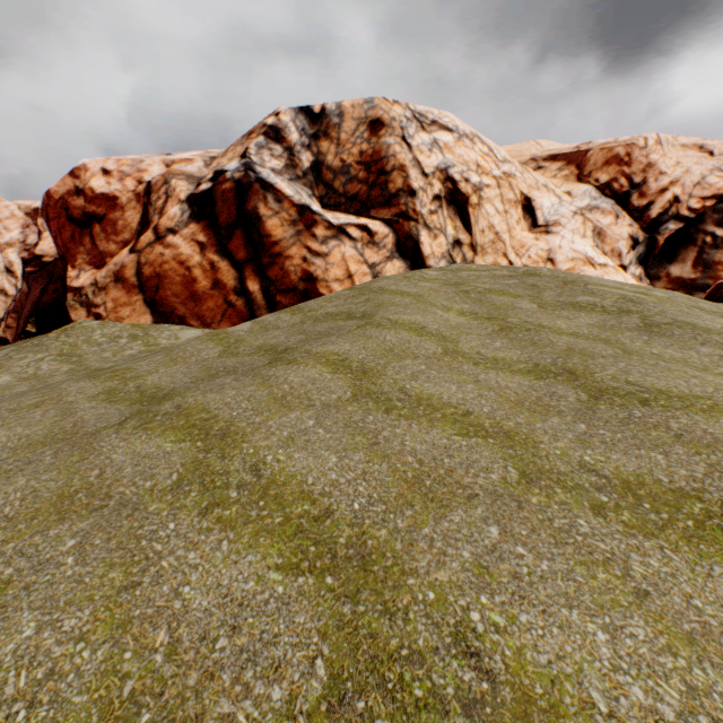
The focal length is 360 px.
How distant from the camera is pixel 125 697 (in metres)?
2.34

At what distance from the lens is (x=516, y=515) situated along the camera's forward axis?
148 inches

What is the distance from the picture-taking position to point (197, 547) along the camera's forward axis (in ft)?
11.5

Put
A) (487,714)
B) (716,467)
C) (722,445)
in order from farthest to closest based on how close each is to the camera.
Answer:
(722,445) > (716,467) > (487,714)

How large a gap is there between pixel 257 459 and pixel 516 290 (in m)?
13.1

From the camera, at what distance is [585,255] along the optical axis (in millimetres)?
26828

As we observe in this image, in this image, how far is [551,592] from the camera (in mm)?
2945

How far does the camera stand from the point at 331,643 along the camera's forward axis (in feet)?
8.43

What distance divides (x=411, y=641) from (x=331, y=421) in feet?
11.4

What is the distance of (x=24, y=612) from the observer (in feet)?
9.52

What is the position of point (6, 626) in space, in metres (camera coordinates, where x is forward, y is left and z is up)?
(2.80, 2.75, -2.05)

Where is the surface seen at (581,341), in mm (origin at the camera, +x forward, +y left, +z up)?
(9297, -5651, 508)

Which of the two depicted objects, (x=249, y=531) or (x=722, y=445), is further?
(x=722, y=445)

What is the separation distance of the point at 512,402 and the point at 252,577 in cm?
503

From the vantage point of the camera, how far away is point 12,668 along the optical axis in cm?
248

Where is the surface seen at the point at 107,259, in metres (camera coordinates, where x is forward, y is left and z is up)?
(23.17, 16.26, 6.55)

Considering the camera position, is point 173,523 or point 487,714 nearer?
point 487,714

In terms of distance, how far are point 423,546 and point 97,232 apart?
1134 inches

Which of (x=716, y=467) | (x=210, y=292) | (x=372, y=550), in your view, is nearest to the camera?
(x=372, y=550)

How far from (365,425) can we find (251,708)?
12.1 feet

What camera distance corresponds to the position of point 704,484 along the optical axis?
4.17 m

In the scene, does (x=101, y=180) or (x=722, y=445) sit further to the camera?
(x=101, y=180)

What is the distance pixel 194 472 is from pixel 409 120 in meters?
23.8
